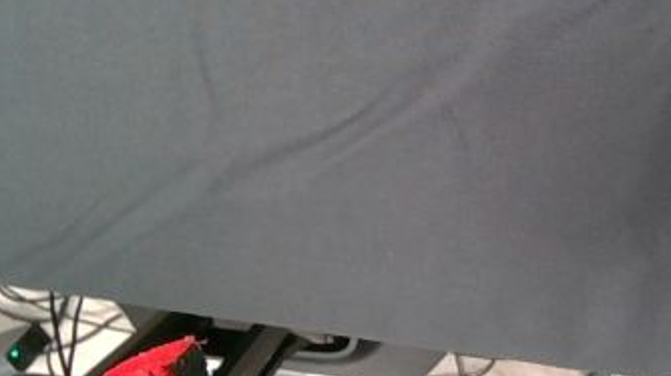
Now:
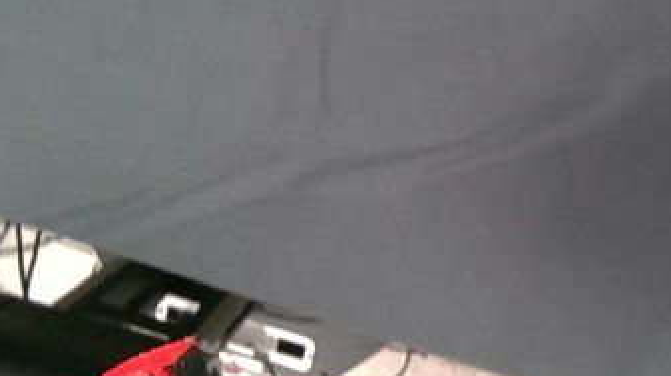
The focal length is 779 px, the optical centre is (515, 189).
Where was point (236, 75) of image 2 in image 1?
[127, 97]
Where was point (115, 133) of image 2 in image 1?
[33, 175]
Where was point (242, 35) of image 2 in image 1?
[122, 57]
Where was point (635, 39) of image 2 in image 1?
out of view
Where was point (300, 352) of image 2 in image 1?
out of view
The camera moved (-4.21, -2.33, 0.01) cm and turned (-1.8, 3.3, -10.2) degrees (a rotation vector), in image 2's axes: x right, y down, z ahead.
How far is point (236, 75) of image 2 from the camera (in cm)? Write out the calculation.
Match in image 1: (127, 97)
Lens distortion: small
With the camera's turn undone = (127, 97) rotated by (1.8, -3.3, 10.2) degrees = (93, -5)
Disparity in x = 93 - 236 = -143 px
Pixels from centre = 93 - 515 = -422 px
Depth = (focal length * move right - pixels from centre * move ahead) / disparity = (779 * (-4.21) - (-422) * 0.01) / (-143) = (-3279.59 - (-4.22)) / (-143) = -3275.37 / (-143) = 22.9 cm
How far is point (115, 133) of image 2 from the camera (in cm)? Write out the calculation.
Match in image 1: (33, 175)
Lens distortion: too large to triangulate
Estimated depth ≈ 23.8 cm
